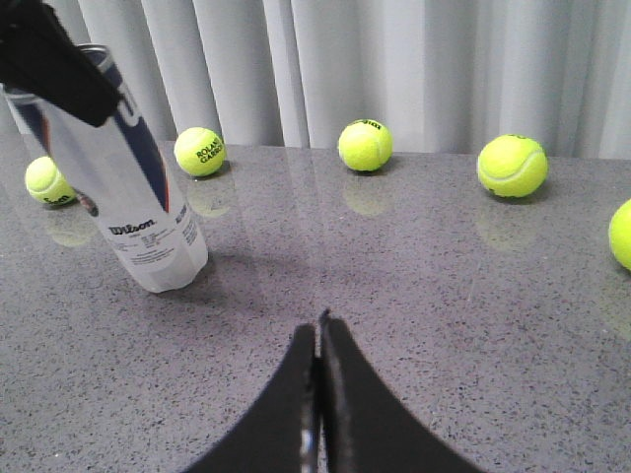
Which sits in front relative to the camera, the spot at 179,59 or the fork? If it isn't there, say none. none
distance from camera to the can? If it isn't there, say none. 39.5 centimetres
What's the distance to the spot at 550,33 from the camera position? 54.7 centimetres
